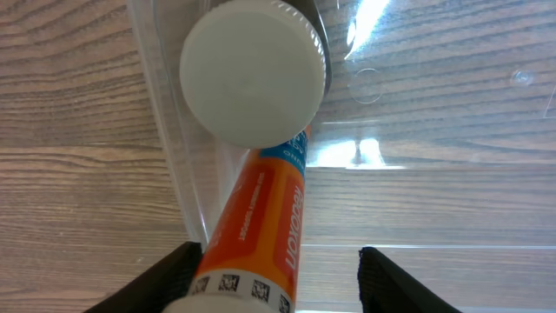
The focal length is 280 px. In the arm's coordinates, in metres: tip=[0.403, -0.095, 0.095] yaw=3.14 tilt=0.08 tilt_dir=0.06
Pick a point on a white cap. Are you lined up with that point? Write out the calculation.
White cap: pixel (252, 81)
Where the gripper would land: (291, 139)
Error right in the picture ~ -0.006 m
Error up in the picture ~ 0.058 m
Picture right, in the arm's axes = (cos(yaw), sin(yaw)) = (cos(3.14), sin(3.14)) = (-1.000, 0.002)
Picture up, in the arm's axes = (-sin(yaw), cos(yaw)) = (-0.002, -1.000)
Move = error right * picture right + error up * picture up = -0.006 * (-1.000, 0.002) + 0.058 * (-0.002, -1.000) = (0.006, -0.058) m
Target = tip + move = (0.403, -0.095) + (0.006, -0.058) = (0.409, -0.153) m
Length of the move = sqrt(0.006**2 + (-0.058)**2) = 0.058 m
Lined up (within 0.02 m)? 0.058 >= 0.02, so no
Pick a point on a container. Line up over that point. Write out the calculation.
Container: pixel (431, 157)
Where the gripper would land: (291, 139)
Error right in the picture ~ 0.093 m
Error up in the picture ~ -0.008 m
Picture right, in the arm's axes = (cos(yaw), sin(yaw)) = (cos(3.14), sin(3.14)) = (-1.000, 0.002)
Picture up, in the arm's axes = (-sin(yaw), cos(yaw)) = (-0.002, -1.000)
Move = error right * picture right + error up * picture up = 0.093 * (-1.000, 0.002) + (-0.008) * (-0.002, -1.000) = (-0.093, 0.008) m
Target = tip + move = (0.403, -0.095) + (-0.093, 0.008) = (0.310, -0.087) m
Length of the move = sqrt((-0.093)**2 + 0.008**2) = 0.093 m
Lined up before the move (within 0.02 m)? 0.093 >= 0.02, so no
